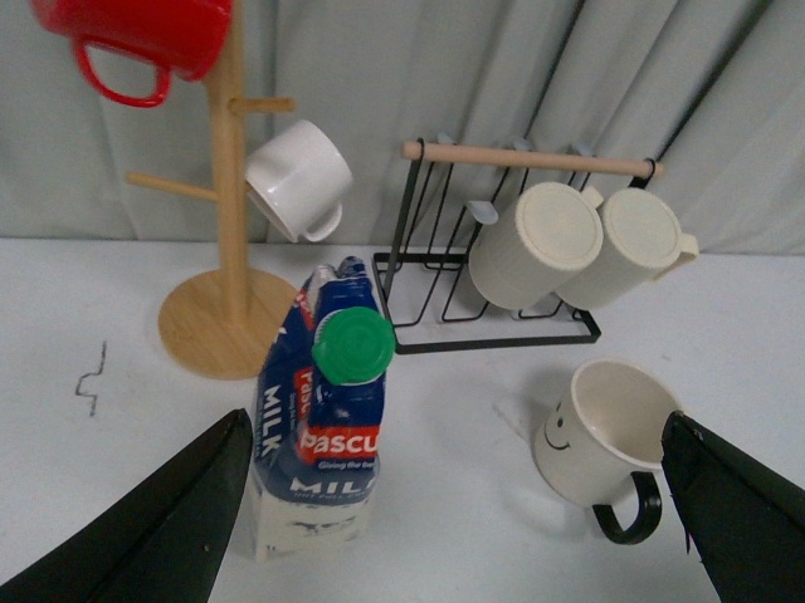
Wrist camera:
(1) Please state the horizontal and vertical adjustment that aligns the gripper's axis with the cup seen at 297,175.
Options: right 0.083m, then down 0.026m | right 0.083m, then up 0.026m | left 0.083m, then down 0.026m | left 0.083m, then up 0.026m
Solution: left 0.083m, then down 0.026m
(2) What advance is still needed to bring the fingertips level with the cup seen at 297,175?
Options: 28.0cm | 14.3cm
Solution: 28.0cm
